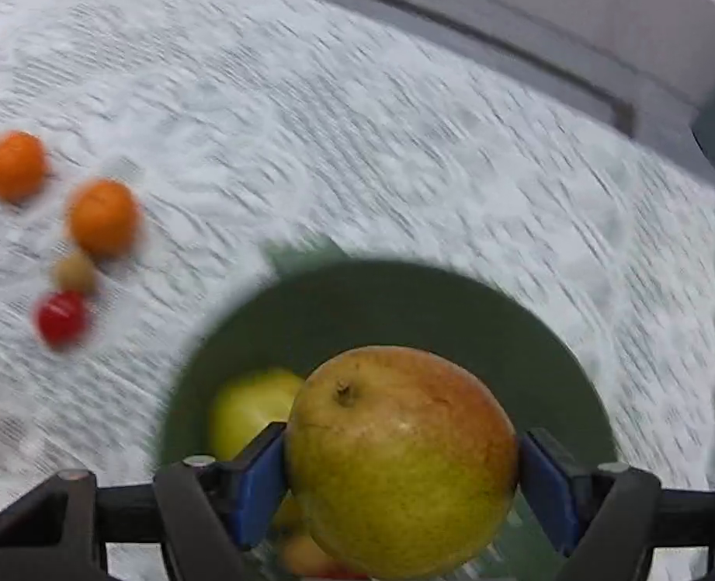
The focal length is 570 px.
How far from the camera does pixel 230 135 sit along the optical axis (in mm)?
409

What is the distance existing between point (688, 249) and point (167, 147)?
42.4cm

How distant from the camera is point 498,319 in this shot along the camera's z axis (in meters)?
0.275

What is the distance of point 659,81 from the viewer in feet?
4.487

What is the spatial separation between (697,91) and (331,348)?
1.494 metres

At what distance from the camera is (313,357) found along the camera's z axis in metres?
0.304

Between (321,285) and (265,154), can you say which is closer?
(321,285)

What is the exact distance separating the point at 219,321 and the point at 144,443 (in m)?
0.095

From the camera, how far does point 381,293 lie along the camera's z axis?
28.4cm

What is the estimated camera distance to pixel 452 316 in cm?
28.5

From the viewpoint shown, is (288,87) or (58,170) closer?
(58,170)

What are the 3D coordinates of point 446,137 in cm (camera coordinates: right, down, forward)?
(7.0, -12.2, 44.9)

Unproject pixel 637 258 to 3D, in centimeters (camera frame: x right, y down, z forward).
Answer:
(21.8, -2.6, 41.9)

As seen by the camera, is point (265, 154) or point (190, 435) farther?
point (265, 154)

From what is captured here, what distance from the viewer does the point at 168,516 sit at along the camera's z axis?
7.8cm

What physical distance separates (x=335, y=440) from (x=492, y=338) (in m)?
0.179

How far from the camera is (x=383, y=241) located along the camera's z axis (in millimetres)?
381

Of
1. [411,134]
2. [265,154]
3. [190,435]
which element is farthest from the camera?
[411,134]

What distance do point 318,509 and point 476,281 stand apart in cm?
17.3

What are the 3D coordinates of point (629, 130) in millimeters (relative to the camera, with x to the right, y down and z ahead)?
(639, -384, 1242)

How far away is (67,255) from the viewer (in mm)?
309

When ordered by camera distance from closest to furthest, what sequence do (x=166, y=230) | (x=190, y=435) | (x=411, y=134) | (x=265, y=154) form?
(x=190, y=435) → (x=166, y=230) → (x=265, y=154) → (x=411, y=134)

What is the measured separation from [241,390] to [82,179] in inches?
8.45
